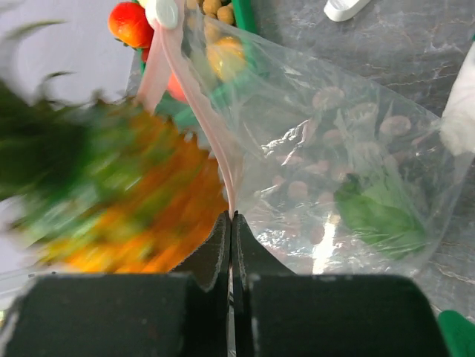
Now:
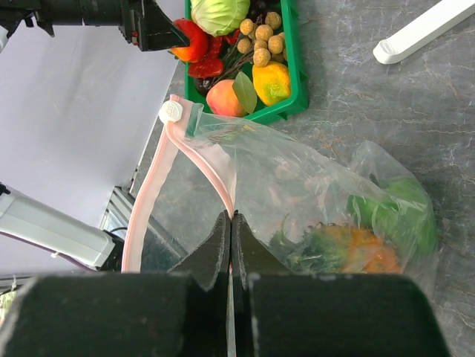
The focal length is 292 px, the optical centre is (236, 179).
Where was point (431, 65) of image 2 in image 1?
[384, 16]
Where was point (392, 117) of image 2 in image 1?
[352, 76]
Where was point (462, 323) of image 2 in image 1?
[439, 273]
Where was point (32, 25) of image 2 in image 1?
out of view
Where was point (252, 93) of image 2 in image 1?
[209, 71]
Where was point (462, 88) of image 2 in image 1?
[416, 36]
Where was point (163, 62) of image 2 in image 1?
[119, 53]
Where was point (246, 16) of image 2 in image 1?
out of view
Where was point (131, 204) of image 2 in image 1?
hidden
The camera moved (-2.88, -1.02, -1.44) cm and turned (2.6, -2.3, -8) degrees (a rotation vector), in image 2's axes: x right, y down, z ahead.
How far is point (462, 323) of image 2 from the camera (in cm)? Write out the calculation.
In image 1: (439, 273)
Lens distortion: small
With the camera's turn undone = (439, 273) rotated by (-2.6, 2.3, 8) degrees = (444, 320)
Parallax in x = 444 − 462 = -18 px
Pixels from centre = 444 − 236 = 208 px
Depth = (focal length × move right − pixels from centre × move ahead) ÷ parallax = (292 × (-2.88) − 208 × (-1.44)) ÷ (-18) = (-840.96 − (-299.52)) ÷ (-18) = -541.44 ÷ (-18) = 30.1 cm
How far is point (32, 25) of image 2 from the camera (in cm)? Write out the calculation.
In image 1: out of view, so can't triangulate
Estimated depth ≈ 41.4 cm
